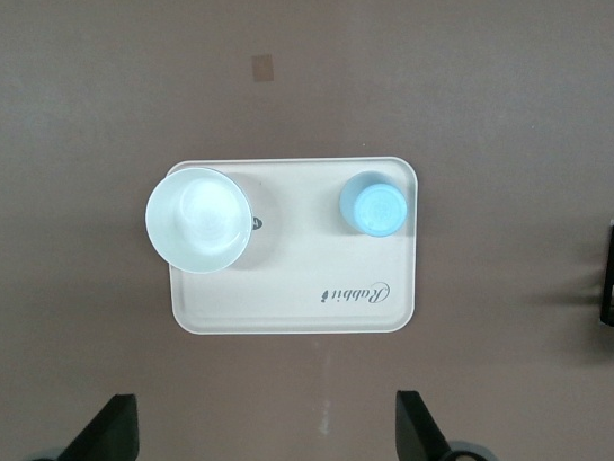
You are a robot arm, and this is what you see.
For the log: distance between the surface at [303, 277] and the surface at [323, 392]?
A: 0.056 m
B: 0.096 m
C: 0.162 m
C

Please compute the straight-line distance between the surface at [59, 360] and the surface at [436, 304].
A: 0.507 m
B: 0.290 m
A

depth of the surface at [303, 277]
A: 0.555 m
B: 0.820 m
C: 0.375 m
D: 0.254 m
A

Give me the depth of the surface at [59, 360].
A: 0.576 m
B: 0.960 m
A

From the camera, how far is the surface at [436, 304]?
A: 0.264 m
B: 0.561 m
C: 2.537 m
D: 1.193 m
B

